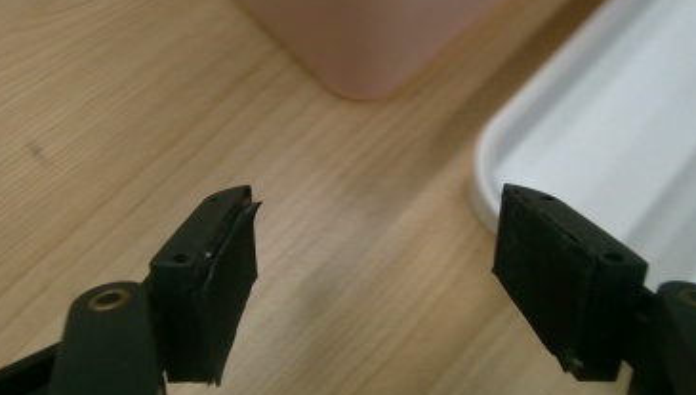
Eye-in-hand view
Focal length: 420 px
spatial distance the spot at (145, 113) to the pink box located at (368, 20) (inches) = 4.2
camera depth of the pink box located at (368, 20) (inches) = 5.7
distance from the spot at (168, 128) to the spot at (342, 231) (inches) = 3.5
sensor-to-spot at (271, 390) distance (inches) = 5.9
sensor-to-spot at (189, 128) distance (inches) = 7.0
